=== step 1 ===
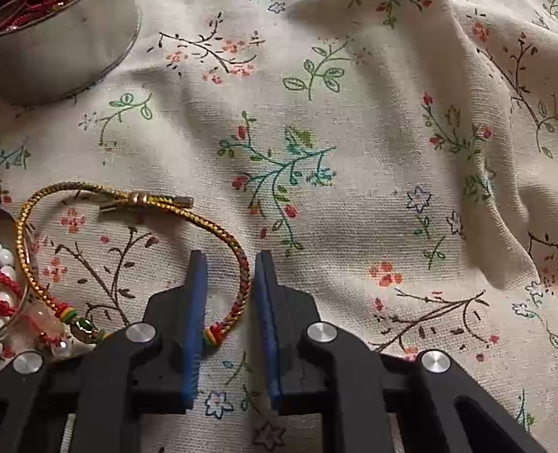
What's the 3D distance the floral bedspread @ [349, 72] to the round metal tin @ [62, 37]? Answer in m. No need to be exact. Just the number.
0.13
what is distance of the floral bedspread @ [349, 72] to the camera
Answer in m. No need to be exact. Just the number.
0.15
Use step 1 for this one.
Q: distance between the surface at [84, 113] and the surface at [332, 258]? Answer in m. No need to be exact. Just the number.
0.12
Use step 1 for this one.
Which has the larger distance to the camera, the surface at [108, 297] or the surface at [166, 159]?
surface at [166, 159]
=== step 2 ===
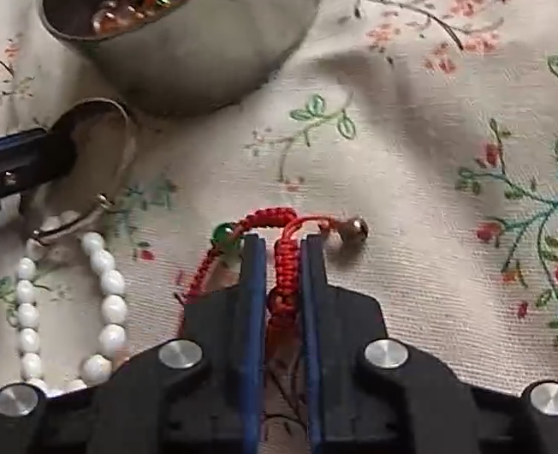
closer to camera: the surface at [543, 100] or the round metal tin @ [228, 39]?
surface at [543, 100]
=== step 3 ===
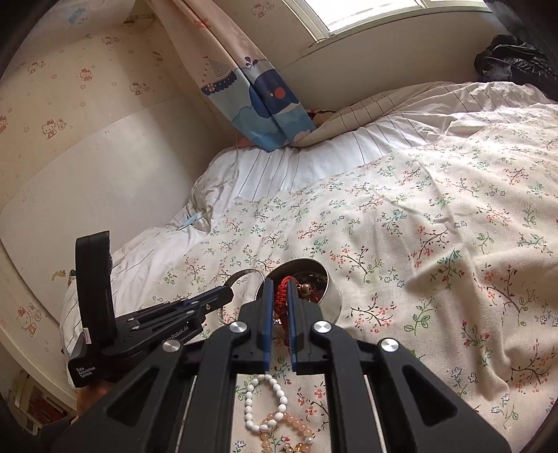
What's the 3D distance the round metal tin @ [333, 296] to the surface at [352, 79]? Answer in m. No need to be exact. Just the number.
0.99
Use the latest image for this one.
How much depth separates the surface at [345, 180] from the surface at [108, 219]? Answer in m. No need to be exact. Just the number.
0.15
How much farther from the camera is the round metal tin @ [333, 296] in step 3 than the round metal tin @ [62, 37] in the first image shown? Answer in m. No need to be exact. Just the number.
0.11
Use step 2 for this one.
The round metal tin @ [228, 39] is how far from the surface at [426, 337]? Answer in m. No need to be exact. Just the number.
0.10
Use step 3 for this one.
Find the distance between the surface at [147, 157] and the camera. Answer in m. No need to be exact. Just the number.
0.80
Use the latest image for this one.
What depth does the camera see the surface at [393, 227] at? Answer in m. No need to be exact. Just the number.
0.27
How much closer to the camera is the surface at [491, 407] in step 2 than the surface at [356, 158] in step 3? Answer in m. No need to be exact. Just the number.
0.48
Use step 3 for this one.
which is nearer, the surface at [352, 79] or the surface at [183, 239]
surface at [183, 239]
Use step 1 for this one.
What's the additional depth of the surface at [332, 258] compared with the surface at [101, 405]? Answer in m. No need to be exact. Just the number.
0.07
